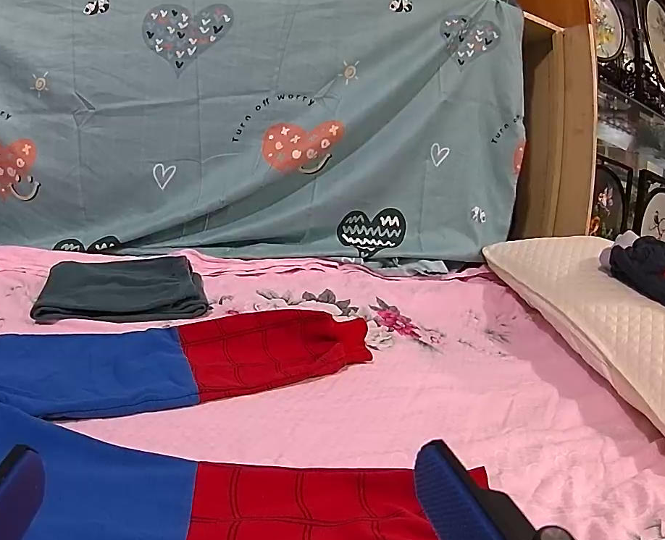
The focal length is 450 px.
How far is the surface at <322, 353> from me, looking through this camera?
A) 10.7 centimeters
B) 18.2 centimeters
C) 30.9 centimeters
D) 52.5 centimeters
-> D
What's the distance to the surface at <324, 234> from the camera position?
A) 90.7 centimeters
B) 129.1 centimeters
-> A
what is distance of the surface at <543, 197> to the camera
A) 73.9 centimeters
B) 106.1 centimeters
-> B
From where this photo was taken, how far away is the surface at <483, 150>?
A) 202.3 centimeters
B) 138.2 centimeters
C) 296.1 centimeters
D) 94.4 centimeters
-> D
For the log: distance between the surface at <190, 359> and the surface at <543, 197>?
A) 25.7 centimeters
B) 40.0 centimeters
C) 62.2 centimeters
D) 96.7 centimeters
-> D
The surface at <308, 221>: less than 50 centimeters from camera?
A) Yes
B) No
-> B
